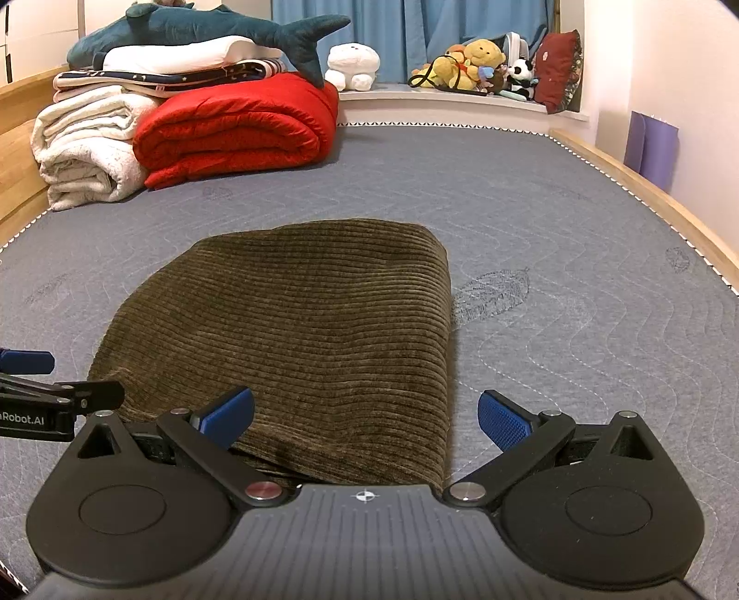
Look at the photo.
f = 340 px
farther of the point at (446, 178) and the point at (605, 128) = the point at (605, 128)
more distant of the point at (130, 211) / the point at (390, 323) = the point at (130, 211)
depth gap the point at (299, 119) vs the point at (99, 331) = 38.5 cm
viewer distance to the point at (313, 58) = 82.7 cm
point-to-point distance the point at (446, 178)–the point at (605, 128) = 108.2 cm
